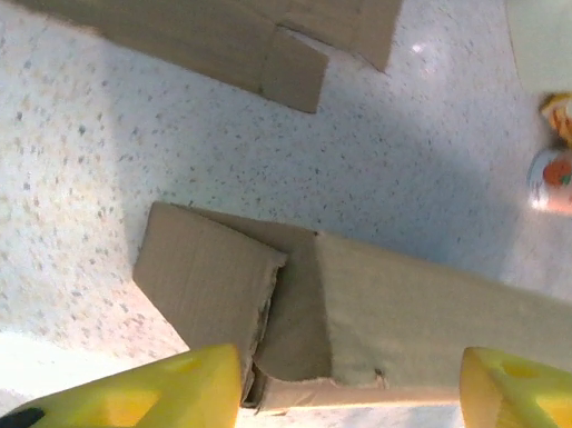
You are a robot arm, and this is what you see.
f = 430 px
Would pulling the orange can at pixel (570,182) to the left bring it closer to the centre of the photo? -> yes
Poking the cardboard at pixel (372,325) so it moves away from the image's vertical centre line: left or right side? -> left
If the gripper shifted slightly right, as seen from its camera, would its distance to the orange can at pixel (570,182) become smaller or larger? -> smaller
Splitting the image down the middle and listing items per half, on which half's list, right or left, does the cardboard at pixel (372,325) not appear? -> left
